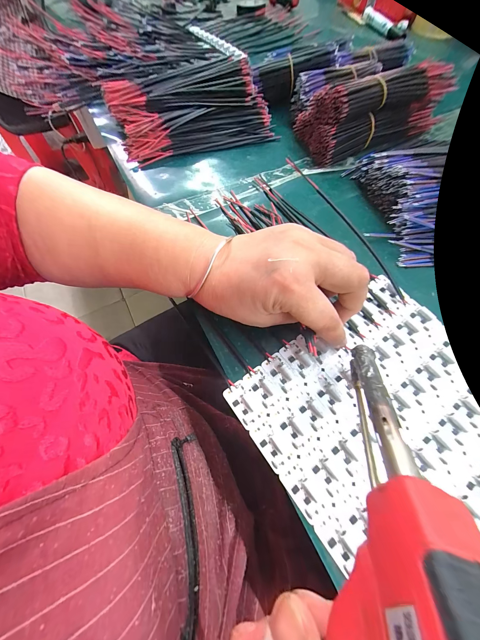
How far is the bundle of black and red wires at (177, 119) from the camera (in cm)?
34.4
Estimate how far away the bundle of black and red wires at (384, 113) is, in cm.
31.8
